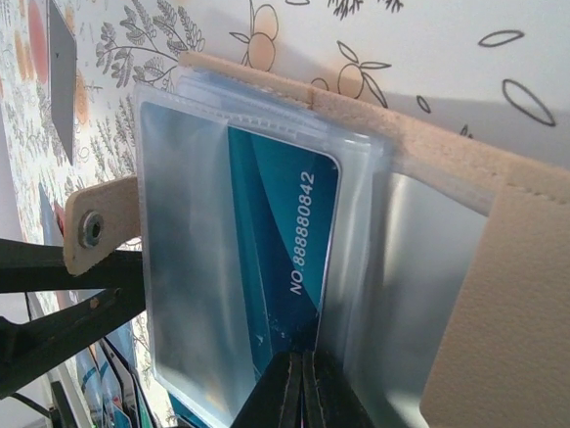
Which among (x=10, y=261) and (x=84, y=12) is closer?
(x=10, y=261)

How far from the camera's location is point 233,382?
106 millimetres

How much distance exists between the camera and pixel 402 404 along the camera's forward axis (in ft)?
0.257

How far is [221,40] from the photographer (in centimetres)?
11.2

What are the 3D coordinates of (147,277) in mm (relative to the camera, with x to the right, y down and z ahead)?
(-38, 18, 117)

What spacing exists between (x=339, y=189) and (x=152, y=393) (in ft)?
0.633

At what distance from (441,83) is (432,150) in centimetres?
1.0

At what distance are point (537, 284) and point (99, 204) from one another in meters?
0.104

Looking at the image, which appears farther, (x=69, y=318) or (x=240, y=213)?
(x=69, y=318)

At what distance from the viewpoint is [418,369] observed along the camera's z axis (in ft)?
0.242

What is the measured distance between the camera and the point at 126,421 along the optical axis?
0.828 ft

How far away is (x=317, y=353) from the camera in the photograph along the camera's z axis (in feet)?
0.290

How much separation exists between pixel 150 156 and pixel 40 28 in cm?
24.7

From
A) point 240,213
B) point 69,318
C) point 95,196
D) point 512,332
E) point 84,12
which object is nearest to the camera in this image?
point 512,332

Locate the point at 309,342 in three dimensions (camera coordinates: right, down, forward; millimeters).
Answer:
(5, 27, 89)

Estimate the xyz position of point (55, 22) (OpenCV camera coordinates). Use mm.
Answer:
(-134, -112, 251)

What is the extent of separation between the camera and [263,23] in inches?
3.83

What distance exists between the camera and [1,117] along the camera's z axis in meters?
0.566

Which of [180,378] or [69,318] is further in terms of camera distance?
[69,318]

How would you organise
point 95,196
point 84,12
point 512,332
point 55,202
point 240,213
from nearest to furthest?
point 512,332 → point 240,213 → point 95,196 → point 84,12 → point 55,202

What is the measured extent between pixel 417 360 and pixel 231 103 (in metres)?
0.062

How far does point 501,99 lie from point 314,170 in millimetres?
32

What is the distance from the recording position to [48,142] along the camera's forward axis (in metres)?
0.332
